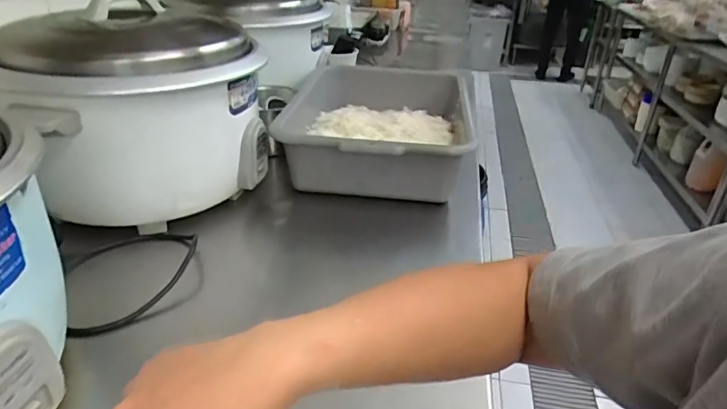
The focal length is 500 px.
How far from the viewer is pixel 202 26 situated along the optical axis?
2.938 feet

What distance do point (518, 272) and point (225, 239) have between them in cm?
69.6

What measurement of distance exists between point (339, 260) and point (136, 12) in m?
0.572

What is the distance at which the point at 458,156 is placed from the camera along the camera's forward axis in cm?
86.1

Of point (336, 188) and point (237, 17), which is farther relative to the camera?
point (237, 17)

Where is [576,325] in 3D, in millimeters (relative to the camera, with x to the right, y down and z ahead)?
(126, 72, 292)

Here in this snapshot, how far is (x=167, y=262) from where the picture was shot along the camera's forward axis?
2.668ft

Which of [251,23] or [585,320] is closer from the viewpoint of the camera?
[585,320]

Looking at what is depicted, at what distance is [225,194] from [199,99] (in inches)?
7.94

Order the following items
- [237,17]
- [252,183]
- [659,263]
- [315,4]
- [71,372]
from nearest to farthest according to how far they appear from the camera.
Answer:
[659,263]
[71,372]
[252,183]
[237,17]
[315,4]

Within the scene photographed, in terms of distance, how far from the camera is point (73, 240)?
0.776 m

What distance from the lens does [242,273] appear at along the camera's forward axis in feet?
3.169

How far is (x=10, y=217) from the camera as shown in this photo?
16.62 inches

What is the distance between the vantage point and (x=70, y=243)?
0.774m

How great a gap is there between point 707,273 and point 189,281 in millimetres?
717

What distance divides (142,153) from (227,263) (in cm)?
27.0

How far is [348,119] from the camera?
111.2 centimetres

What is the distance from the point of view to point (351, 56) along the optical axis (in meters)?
1.825

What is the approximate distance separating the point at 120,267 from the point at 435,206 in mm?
557

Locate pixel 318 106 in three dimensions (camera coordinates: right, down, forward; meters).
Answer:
(-0.118, -0.256, 1.296)

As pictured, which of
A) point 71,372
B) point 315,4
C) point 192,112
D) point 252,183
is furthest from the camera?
point 315,4

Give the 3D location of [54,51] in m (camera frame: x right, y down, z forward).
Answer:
(-0.468, -0.231, 0.750)

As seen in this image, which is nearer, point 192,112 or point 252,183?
point 192,112
